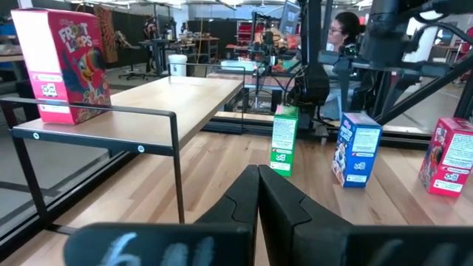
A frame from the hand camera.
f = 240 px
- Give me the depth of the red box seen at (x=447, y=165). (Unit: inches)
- 15.6 inches
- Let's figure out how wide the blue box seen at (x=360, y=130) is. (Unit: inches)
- 3.0 inches
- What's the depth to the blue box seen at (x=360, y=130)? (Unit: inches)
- 15.6 inches
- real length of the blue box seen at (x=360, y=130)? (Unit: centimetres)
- 13.6 centimetres
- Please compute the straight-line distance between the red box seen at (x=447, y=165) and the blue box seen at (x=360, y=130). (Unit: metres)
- 0.159 metres
